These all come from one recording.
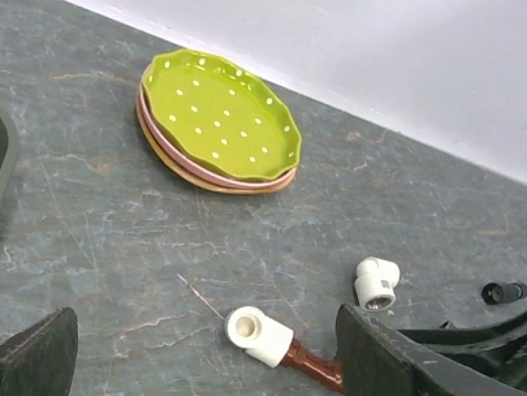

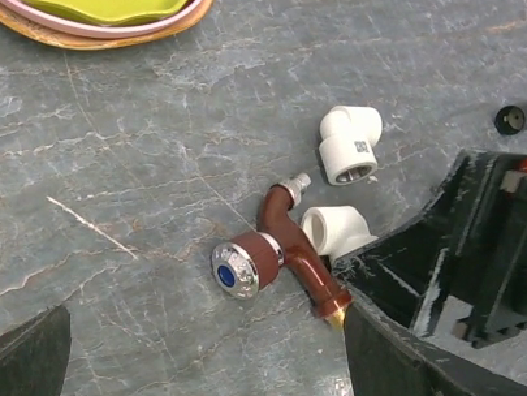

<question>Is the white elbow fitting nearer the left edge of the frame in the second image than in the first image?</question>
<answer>No.</answer>
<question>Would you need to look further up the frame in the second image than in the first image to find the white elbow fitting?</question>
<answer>Yes.</answer>
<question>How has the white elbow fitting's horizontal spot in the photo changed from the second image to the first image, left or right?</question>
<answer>Left.</answer>
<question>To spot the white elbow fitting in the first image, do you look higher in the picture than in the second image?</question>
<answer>No.</answer>
